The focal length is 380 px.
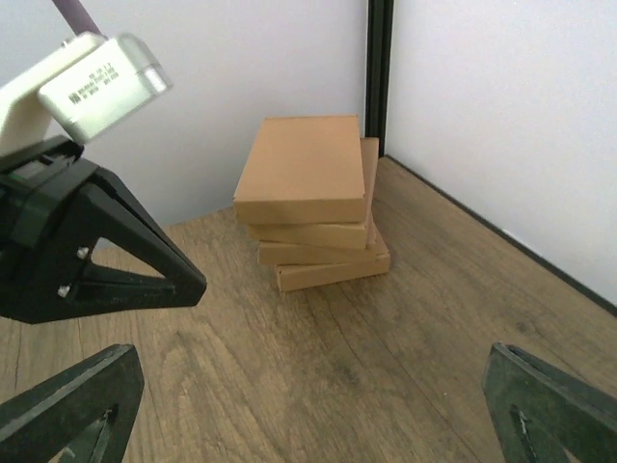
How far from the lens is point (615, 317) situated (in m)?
0.40

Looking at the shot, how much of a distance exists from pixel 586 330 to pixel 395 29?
0.49 metres

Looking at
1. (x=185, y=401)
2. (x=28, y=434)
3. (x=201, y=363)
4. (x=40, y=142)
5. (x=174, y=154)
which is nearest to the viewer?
(x=28, y=434)

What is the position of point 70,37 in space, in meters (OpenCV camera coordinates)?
(-0.285, -0.234, 0.449)

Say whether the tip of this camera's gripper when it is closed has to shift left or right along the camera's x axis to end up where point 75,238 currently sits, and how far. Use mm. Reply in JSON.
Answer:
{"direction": "left", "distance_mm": 99}

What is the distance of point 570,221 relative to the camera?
1.417 feet

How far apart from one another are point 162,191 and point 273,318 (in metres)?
0.32

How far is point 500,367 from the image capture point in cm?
9.2

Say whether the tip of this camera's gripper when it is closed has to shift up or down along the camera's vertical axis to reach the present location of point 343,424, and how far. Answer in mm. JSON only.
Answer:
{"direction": "down", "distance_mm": 135}

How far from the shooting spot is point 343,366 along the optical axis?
0.37m

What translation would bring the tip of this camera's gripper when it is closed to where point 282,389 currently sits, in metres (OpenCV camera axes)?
(-0.024, 0.116, 0.262)

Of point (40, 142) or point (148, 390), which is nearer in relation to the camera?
point (40, 142)

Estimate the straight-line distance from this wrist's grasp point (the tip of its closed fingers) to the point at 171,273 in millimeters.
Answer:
119

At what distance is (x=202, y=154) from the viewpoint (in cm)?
60.8

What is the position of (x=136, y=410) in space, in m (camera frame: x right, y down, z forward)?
(-0.043, 0.045, 0.094)

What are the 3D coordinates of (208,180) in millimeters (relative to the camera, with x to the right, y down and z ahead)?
(-166, -86, 636)

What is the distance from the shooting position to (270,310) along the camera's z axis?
43.2 cm

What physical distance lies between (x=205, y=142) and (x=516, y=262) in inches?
18.79

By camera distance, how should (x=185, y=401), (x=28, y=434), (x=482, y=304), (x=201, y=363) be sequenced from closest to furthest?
(x=28, y=434)
(x=185, y=401)
(x=201, y=363)
(x=482, y=304)

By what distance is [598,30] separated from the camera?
345 millimetres

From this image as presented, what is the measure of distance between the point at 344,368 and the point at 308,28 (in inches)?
19.36

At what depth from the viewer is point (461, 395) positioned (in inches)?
13.40

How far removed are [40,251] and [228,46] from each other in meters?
0.47

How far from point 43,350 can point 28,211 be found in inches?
14.38

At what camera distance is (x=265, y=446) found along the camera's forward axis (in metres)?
0.32

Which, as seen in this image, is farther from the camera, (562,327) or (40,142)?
(562,327)

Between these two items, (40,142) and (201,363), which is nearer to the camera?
(40,142)
